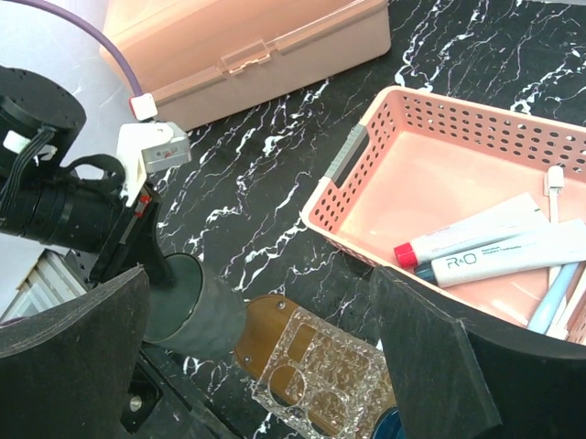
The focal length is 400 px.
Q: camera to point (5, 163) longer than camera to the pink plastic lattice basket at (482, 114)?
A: no
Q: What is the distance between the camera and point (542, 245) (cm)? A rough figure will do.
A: Roughly 42 centimetres from the viewpoint.
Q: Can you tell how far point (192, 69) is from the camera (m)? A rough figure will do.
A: It's 0.60 metres away.
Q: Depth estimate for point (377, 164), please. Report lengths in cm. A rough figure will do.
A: The depth is 55 centimetres.
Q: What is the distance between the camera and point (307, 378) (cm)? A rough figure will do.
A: It's roughly 37 centimetres from the lens.
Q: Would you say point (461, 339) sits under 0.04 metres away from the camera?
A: no
